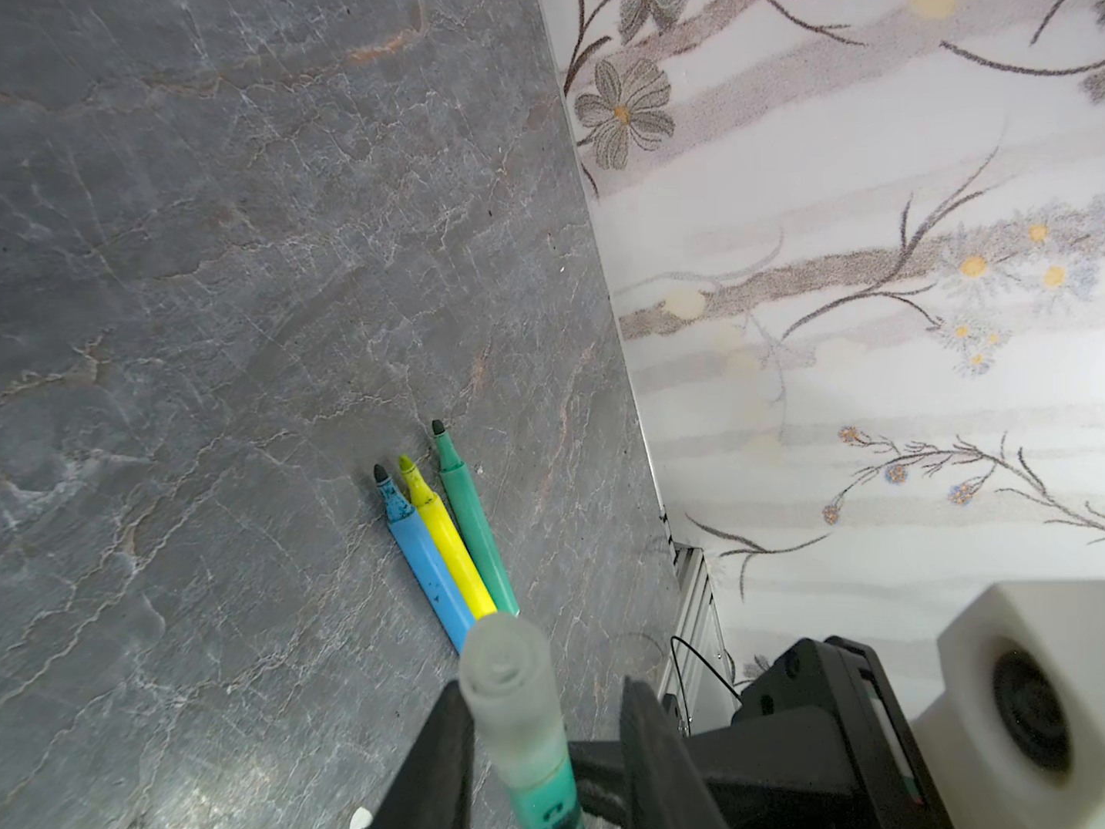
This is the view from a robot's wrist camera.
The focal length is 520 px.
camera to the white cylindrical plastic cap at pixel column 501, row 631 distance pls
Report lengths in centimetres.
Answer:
8.7 centimetres
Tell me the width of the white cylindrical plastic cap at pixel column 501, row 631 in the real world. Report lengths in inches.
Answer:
0.6 inches
